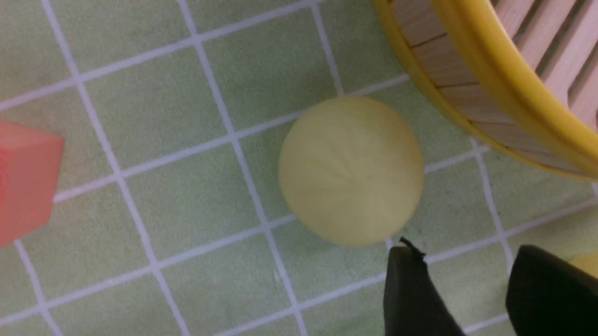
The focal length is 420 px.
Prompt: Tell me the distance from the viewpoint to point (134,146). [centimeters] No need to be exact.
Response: 17 centimetres.

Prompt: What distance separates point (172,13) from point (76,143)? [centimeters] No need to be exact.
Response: 6 centimetres.

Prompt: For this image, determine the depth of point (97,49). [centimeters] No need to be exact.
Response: 16 centimetres.

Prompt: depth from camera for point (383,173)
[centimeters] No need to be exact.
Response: 15 centimetres.

